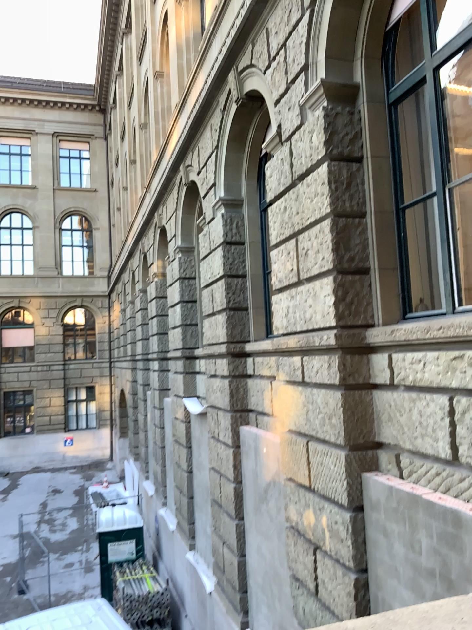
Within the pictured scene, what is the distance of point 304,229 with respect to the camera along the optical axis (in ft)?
16.1

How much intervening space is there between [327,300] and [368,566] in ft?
7.43

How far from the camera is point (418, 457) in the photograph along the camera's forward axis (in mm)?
3932

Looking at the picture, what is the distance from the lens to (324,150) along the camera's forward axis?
4.76 m

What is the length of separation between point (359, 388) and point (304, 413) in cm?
63

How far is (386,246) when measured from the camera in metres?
4.68

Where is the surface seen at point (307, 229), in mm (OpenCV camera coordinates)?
(673, -737, 4879)

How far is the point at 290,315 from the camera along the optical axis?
4980 millimetres

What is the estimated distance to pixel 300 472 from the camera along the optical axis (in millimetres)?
4930

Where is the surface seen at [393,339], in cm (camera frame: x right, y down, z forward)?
(129, 25, 425)

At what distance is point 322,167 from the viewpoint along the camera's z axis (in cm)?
478

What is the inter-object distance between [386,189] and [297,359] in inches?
68.7

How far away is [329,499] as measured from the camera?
475cm

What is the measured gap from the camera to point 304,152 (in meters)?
4.93

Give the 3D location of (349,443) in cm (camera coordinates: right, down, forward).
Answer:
(99, 117, 456)

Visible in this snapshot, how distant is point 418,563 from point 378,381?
1389 millimetres
